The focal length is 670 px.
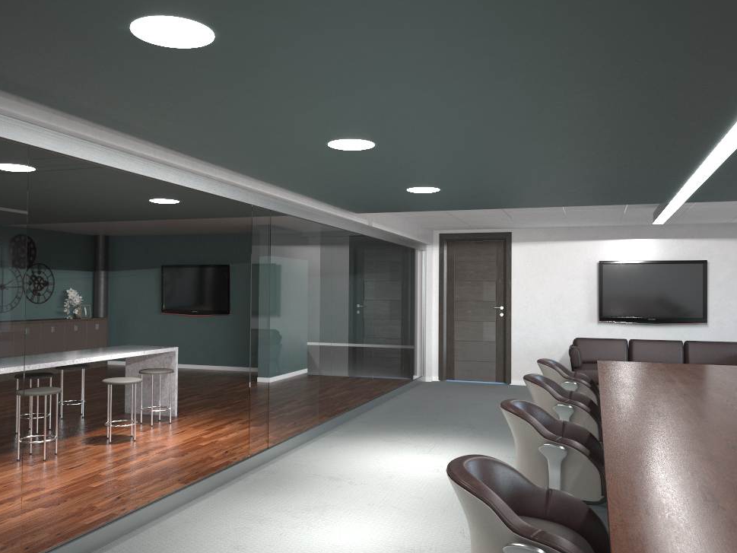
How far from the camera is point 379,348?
25.2 feet

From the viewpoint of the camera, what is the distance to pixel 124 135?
334 centimetres

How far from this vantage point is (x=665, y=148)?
11.8ft

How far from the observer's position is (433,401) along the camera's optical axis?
793cm

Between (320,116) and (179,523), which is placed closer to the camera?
(320,116)

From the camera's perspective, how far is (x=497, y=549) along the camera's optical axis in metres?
1.78

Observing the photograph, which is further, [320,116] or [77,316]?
[77,316]

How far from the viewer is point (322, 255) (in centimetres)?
606

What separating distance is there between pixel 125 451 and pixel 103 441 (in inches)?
18.1

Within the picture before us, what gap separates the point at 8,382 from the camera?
280 cm

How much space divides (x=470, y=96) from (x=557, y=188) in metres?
2.46

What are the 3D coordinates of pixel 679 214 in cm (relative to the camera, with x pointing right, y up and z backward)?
(354, 71, -772)

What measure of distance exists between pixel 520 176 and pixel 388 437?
8.72 feet

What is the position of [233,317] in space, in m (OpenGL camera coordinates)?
(-2.18, -0.66, -10.88)

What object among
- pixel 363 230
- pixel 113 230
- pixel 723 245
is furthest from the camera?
pixel 113 230

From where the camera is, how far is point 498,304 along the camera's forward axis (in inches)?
378

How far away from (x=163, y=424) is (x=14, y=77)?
4482 millimetres

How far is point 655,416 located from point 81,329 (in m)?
9.68

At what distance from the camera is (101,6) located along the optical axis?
184 cm

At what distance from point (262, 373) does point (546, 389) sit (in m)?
2.09

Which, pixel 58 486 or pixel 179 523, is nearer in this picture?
pixel 179 523

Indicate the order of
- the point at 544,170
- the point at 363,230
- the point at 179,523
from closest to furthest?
the point at 179,523
the point at 544,170
the point at 363,230

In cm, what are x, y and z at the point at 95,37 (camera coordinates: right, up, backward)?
(-84, 74, -207)
